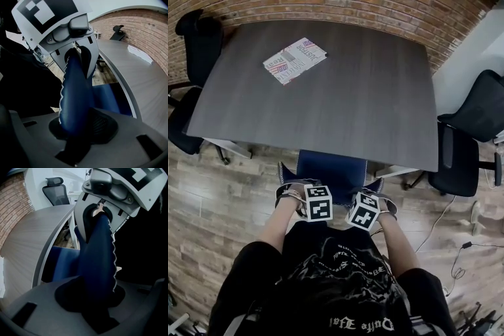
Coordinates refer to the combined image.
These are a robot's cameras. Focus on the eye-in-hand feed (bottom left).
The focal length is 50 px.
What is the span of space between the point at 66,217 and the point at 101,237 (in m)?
0.28

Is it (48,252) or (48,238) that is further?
(48,252)

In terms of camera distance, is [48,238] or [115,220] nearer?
[115,220]

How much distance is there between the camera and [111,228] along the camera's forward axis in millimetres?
84

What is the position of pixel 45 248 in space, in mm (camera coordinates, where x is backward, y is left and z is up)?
(-157, 140, 11)

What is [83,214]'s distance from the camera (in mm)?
80

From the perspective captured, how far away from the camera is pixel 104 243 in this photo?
0.08m

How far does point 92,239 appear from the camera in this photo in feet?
0.37

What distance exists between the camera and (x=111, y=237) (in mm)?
79

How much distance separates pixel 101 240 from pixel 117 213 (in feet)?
0.19

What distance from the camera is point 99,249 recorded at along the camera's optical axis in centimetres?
8.5

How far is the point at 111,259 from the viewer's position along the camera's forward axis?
0.209ft

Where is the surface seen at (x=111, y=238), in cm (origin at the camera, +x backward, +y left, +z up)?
(-7.9, -4.8, 2.5)

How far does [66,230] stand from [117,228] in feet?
4.14

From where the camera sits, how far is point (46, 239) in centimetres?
16.0

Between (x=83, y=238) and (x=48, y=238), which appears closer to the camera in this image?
(x=83, y=238)

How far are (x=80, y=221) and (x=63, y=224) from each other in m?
0.24

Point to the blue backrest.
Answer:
[96, 256]
